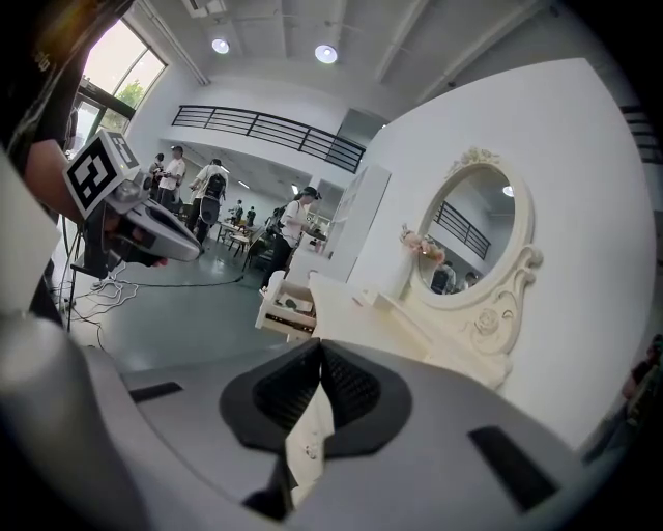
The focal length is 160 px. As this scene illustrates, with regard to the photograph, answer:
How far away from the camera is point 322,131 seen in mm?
3325

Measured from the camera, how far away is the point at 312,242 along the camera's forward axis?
2989mm

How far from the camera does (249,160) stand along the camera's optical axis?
3476 millimetres

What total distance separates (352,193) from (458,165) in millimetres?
1283

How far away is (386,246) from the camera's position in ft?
3.538

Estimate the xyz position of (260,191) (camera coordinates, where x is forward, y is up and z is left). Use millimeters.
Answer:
(4118, 2102, 1860)

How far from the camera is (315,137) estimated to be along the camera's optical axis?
333.0 centimetres

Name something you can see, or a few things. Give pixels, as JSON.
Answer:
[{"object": "drawer", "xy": [287, 308]}]

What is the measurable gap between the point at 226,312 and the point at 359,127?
518.4 centimetres

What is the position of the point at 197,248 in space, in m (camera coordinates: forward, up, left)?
(0.183, 0.022, 0.178)

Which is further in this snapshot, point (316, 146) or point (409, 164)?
point (316, 146)

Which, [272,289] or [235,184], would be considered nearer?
[272,289]

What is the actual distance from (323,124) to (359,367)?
5.003 m

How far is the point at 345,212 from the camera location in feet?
5.876

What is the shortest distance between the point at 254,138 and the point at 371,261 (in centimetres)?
417.9

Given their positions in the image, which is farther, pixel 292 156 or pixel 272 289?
pixel 292 156

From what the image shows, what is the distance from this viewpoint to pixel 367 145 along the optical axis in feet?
11.805

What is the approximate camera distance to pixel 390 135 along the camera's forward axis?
1.924m
